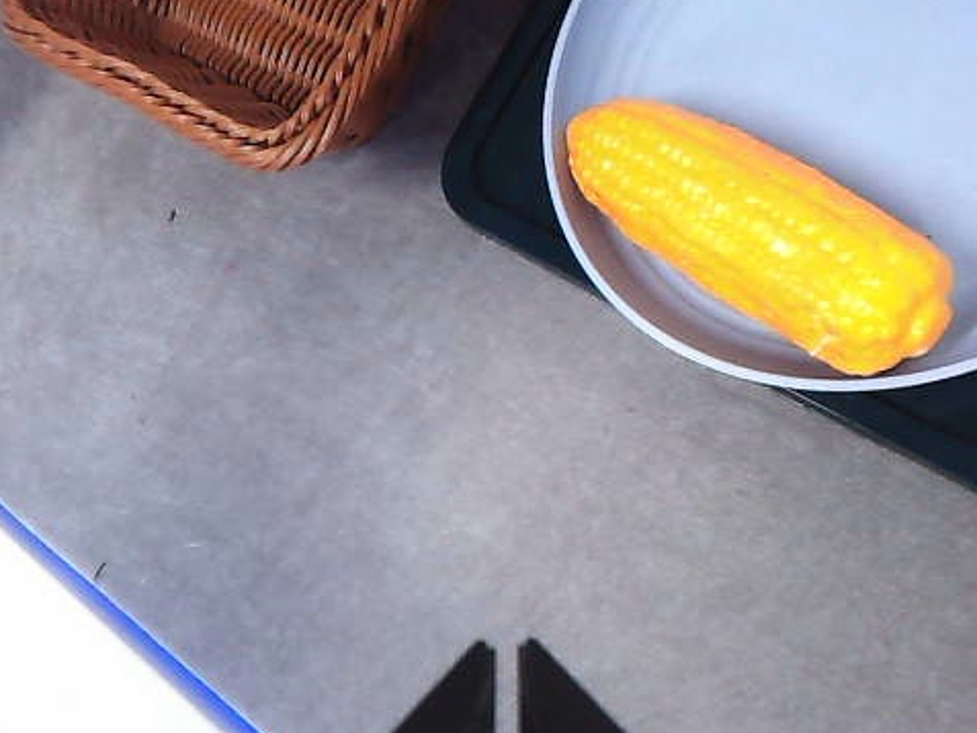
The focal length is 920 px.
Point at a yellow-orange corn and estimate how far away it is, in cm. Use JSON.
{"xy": [775, 238], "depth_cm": 26.5}
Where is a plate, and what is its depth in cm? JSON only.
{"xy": [961, 89], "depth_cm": 29.4}
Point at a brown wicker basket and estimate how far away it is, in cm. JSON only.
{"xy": [273, 60], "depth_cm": 40.0}
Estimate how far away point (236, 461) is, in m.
0.38
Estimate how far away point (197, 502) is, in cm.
38.7
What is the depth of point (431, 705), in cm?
10.0
